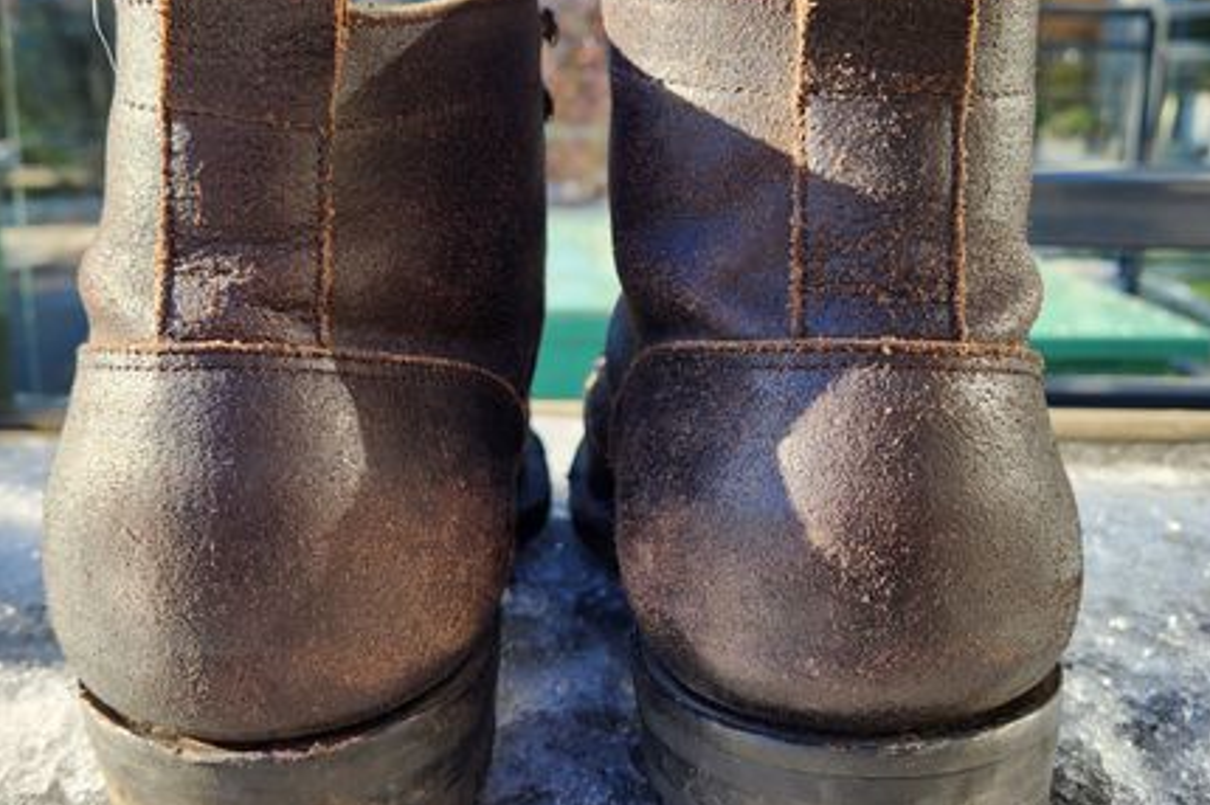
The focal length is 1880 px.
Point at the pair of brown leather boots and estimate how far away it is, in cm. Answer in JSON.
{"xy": [713, 401], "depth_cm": 36.6}
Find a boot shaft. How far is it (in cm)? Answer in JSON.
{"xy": [319, 156], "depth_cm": 35.8}
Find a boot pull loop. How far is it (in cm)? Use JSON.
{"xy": [882, 105], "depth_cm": 35.0}
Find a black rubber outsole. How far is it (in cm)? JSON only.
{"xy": [848, 792], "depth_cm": 34.6}
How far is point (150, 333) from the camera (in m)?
0.354
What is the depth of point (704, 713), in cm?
36.0
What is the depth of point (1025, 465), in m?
0.354
